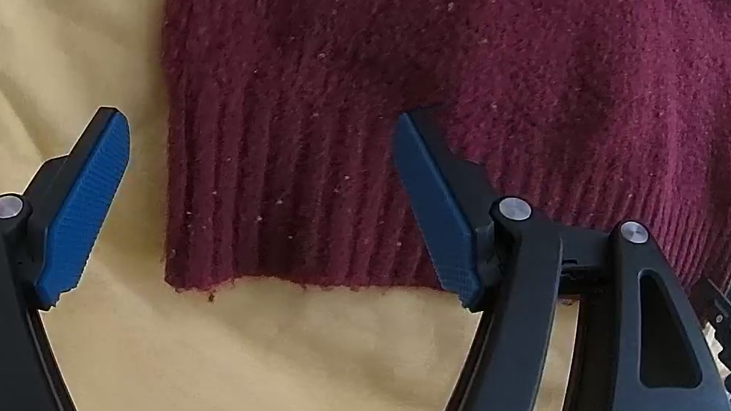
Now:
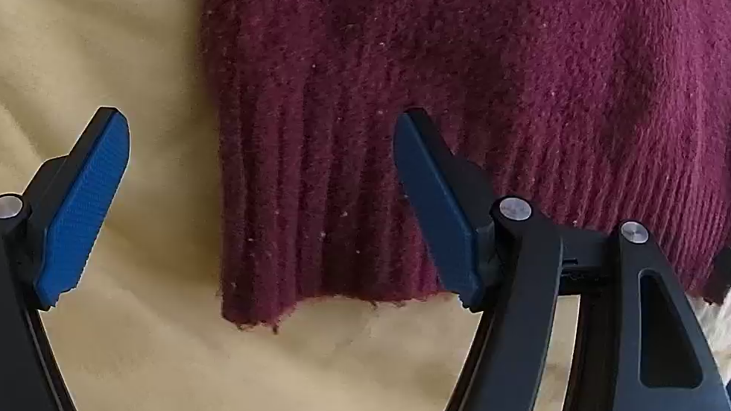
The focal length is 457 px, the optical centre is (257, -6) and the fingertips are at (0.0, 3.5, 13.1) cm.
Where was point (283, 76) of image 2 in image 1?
[224, 77]
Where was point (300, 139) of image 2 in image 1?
[239, 132]
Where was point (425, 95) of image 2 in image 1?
[361, 102]
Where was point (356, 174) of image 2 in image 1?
[290, 166]
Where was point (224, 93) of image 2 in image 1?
[173, 89]
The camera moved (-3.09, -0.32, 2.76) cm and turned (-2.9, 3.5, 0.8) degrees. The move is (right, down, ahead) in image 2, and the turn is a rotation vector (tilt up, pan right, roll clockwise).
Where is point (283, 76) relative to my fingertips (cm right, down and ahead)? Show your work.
In image 1: (224, 77)
Lens distortion: small
Corrected for the turn = (224, 77) rotated by (2.9, -3.5, -0.8) degrees = (197, 54)
Disparity in x = 197 - 283 = -86 px
Pixels from centre = 197 - 257 = -60 px
Depth = (focal length * move right - pixels from centre * move ahead) / disparity = (457 * (-3.09) - (-60) * 2.76) / (-86) = (-1412.13 - (-165.6)) / (-86) = -1246.53 / (-86) = 14.5 cm
Right of the camera = (x - centre x) * depth / focal length = (283 - 257) * 14.5 / 457 = 0.8 cm
Down from the camera = (y - centre y) * depth / focal length = (76 - (-6)) * 14.5 / 457 = 2.6 cm
From the fingertips = (right, down, depth) - fingertips = (0.8, 2.6, 14.5) - (0.0, 3.5, 13.1) = (0.8, -0.9, 1.4) cm
Would closing now pinch that exact spot? no
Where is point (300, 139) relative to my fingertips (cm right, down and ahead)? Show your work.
In image 1: (239, 132)
Lens distortion: small
Corrected for the turn = (239, 132) rotated by (2.9, -3.5, -0.8) degrees = (213, 108)
Disparity in x = 213 - 300 = -87 px
Pixels from centre = 213 - 257 = -44 px
Depth = (focal length * move right - pixels from centre * move ahead) / disparity = (457 * (-3.09) - (-44) * 2.76) / (-87) = (-1412.13 - (-121.44)) / (-87) = -1290.69 / (-87) = 14.8 cm
Right of the camera ≈ 1.5 cm
Down from the camera ≈ 4.9 cm
From the fingertips = (right, down, depth) - fingertips = (1.5, 4.9, 14.8) - (0.0, 3.5, 13.1) = (1.5, 1.4, 1.7) cm
Would closing now pinch that exact spot? maybe
